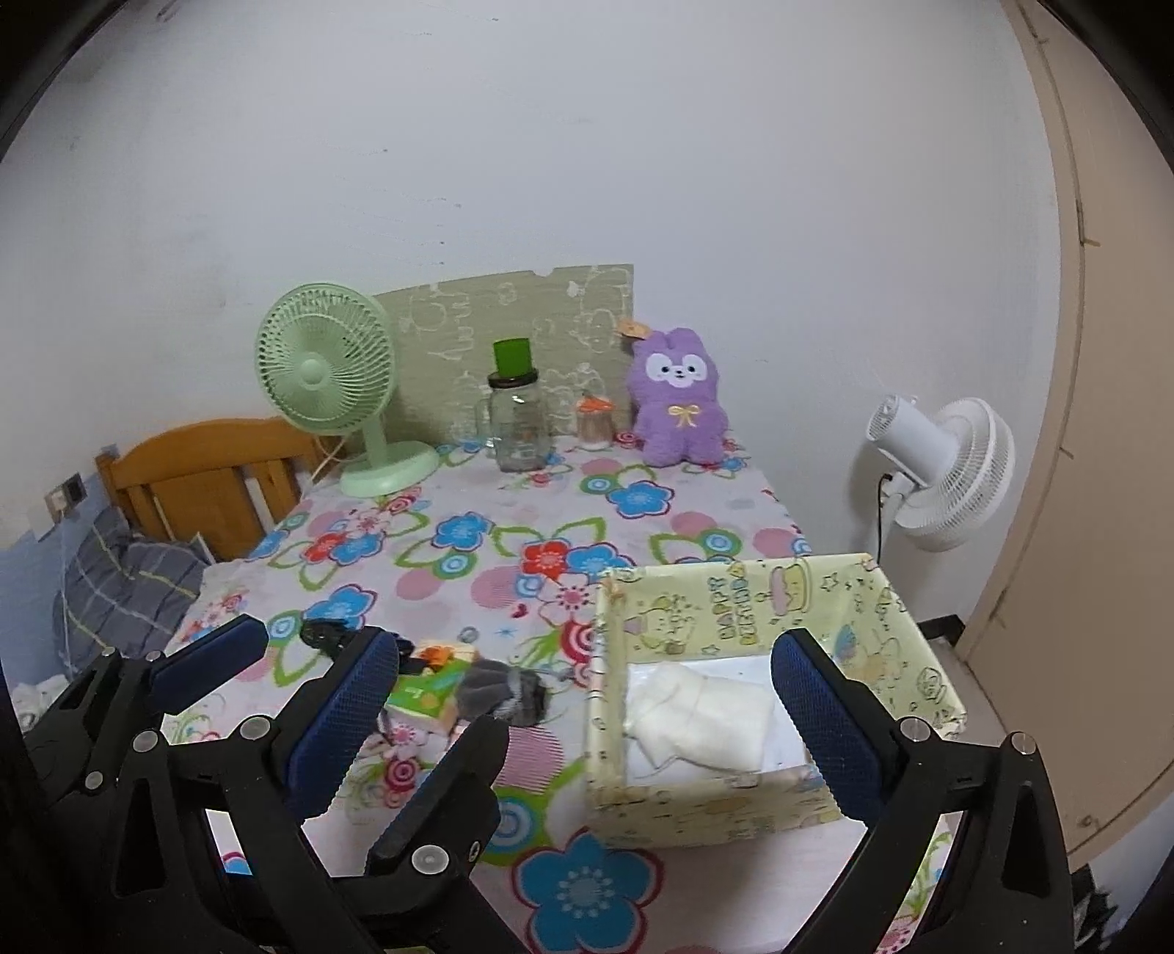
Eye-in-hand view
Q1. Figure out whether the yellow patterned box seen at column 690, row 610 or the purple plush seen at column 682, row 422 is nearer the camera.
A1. In the depth comparison of the purple plush seen at column 682, row 422 and the yellow patterned box seen at column 690, row 610, the closer one is the yellow patterned box.

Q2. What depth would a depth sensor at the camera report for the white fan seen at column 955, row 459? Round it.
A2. The white fan seen at column 955, row 459 lies at roughly 0.55 m from the camera.

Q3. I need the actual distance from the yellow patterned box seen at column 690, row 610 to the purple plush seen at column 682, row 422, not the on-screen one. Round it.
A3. From the yellow patterned box seen at column 690, row 610 to the purple plush seen at column 682, row 422 it is 0.37 m.

